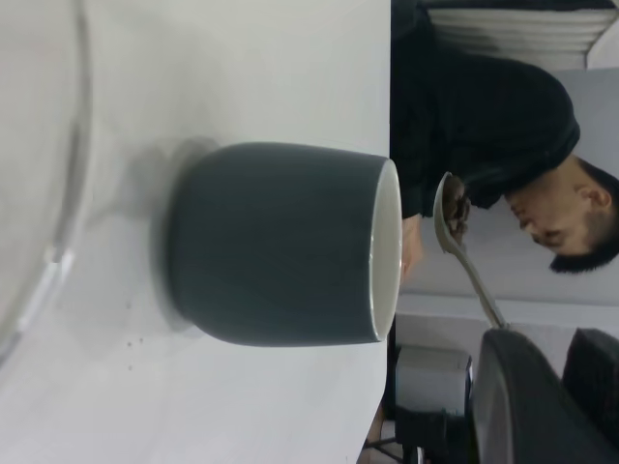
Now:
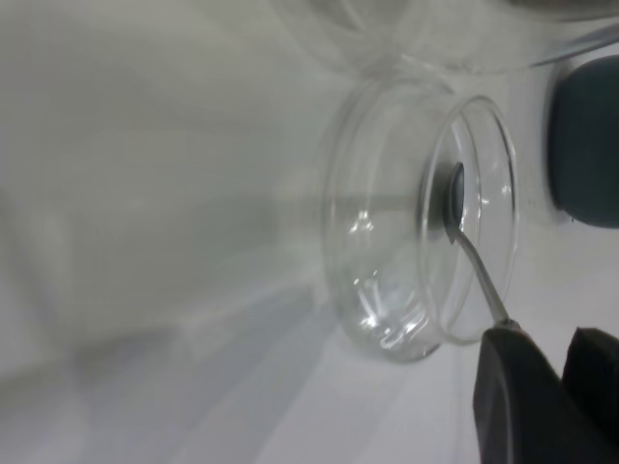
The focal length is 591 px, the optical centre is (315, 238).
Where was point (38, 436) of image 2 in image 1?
out of view
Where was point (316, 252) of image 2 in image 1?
out of view
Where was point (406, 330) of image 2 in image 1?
out of view
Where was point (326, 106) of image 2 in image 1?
out of view
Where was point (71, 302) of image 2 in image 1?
out of view
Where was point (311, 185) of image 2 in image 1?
out of view
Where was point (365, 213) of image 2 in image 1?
out of view
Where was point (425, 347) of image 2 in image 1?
out of view
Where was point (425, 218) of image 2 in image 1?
out of view
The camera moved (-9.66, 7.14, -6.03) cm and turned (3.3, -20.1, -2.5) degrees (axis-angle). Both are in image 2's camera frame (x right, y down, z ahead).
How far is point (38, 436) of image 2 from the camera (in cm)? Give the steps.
In image 1: out of view, so can't triangulate
Estimated depth ≈ 10.0 cm
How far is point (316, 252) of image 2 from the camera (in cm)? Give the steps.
In image 1: out of view, so can't triangulate
Estimated depth ≈ 16.0 cm
